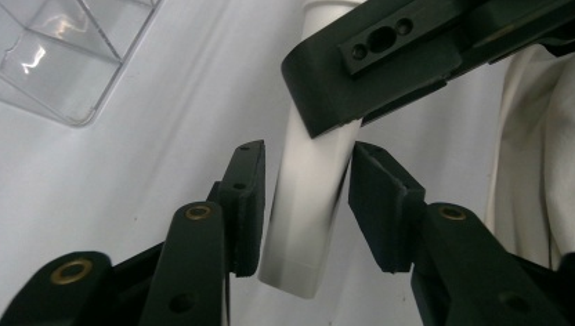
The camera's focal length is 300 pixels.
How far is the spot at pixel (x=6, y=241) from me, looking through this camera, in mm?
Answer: 141 mm
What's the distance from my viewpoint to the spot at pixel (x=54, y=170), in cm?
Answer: 15.2 cm
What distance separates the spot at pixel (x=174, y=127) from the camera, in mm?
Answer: 166 mm
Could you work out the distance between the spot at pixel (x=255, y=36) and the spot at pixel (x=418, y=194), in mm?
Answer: 158 mm
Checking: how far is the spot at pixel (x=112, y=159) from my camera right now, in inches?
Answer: 6.2 in
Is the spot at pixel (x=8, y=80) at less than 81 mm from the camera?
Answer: no
